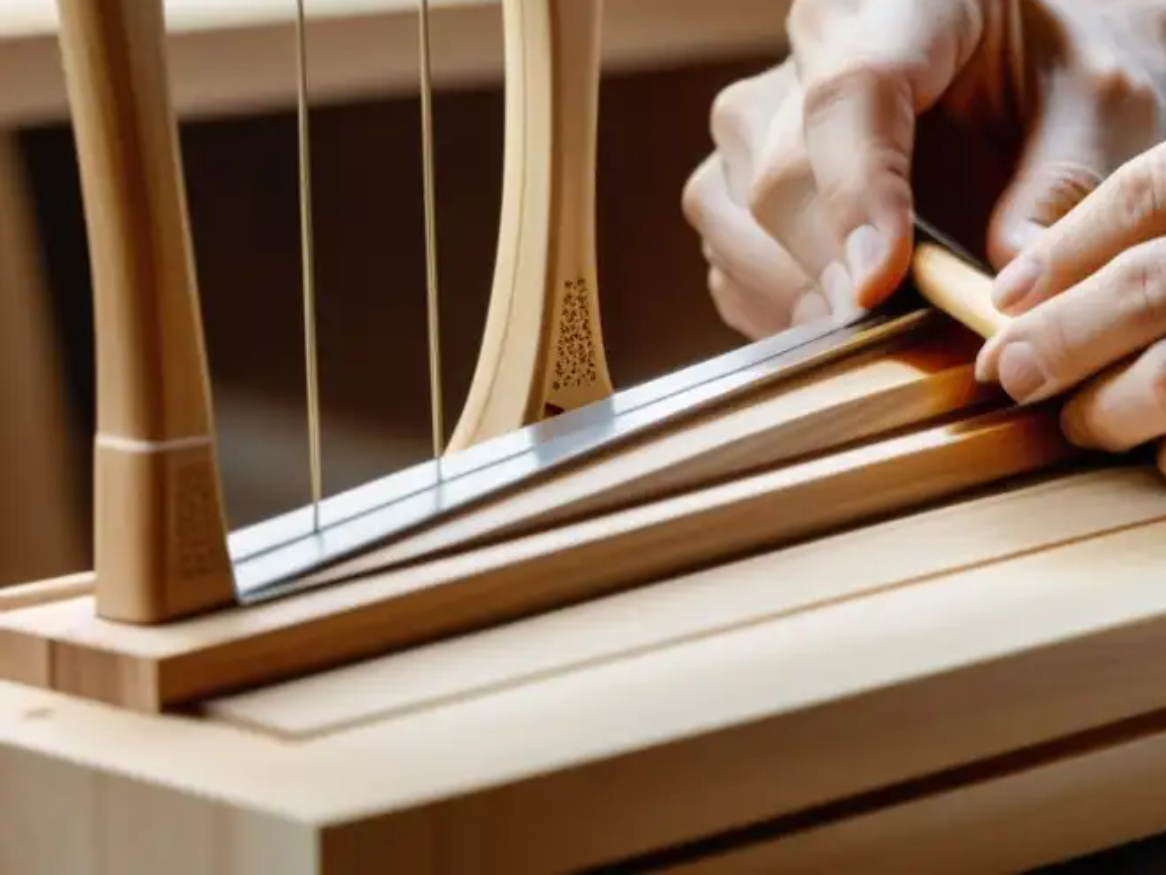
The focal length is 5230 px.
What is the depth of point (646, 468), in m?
1.294
